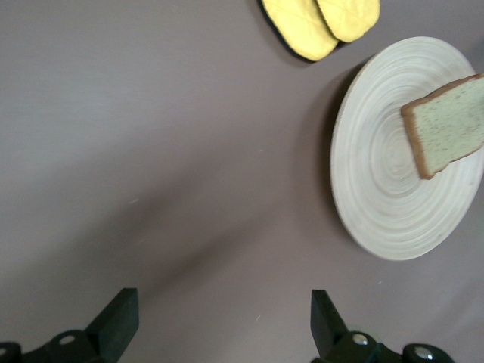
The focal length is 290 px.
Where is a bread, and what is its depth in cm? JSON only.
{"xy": [444, 121], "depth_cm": 40.3}
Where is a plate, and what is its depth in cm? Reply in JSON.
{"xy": [398, 215], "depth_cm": 42.1}
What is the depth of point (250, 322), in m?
0.363
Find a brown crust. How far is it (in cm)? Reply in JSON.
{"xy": [407, 110], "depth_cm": 38.9}
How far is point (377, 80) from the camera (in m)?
0.361
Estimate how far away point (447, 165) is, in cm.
42.5
